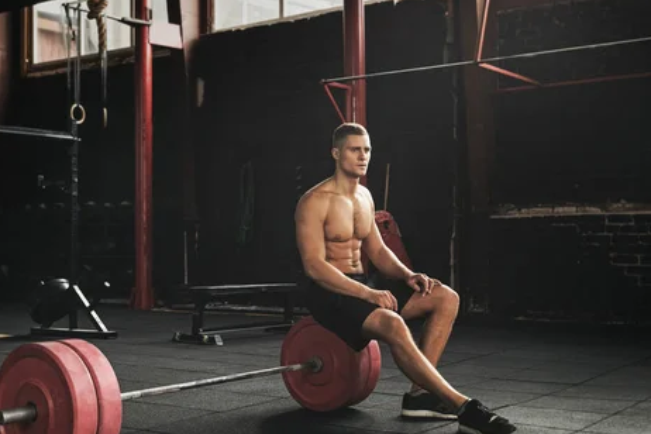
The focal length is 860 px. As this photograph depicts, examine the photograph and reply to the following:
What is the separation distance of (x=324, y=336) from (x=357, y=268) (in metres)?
0.32

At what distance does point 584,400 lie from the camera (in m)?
3.66

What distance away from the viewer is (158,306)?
8.84m

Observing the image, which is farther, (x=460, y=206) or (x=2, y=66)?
(x=2, y=66)

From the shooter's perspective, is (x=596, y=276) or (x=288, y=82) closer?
(x=596, y=276)

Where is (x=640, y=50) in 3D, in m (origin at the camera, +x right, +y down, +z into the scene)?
(2.31, -1.22, 6.41)

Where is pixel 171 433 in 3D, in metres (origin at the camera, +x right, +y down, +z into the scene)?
(-0.56, 0.78, 3.05)

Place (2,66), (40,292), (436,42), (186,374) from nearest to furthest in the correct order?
(186,374) < (40,292) < (436,42) < (2,66)

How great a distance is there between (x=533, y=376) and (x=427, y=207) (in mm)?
3163

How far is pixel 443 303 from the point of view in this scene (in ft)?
10.4

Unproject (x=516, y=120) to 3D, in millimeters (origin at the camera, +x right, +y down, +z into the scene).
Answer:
(1530, -773, 6950)

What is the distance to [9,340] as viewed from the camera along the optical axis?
604 cm

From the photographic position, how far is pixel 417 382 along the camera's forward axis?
2981 millimetres

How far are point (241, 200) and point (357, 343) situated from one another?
18.0ft

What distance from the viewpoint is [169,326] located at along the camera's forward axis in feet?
23.1

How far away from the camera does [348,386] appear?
3321mm

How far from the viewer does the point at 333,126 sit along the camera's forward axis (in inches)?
313

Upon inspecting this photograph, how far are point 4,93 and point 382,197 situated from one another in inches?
205

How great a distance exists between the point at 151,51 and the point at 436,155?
3.15m

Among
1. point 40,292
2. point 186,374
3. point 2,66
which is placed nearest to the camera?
point 186,374

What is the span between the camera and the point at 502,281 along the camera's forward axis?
277 inches

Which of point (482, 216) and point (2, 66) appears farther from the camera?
point (2, 66)

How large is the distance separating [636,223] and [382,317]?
4.09 metres
